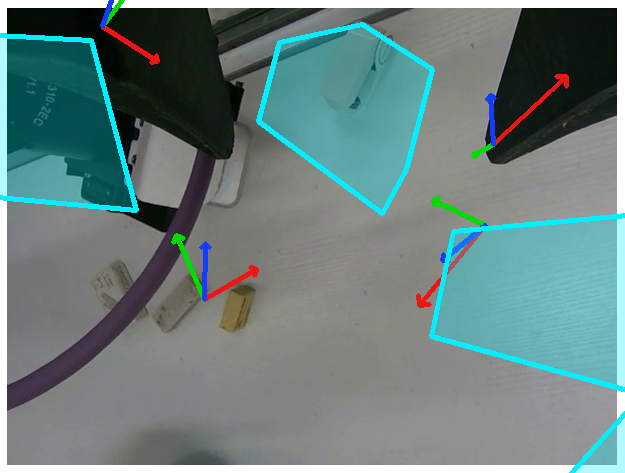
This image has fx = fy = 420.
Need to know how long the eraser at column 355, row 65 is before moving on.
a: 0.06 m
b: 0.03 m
a
